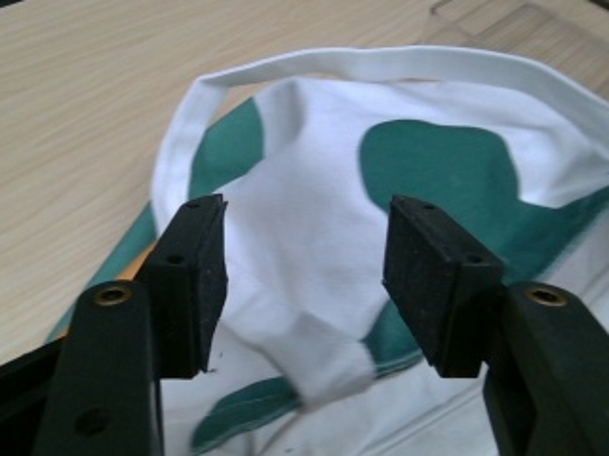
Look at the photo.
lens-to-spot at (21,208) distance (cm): 26.9
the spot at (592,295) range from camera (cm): 27.4
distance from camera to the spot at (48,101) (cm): 31.9
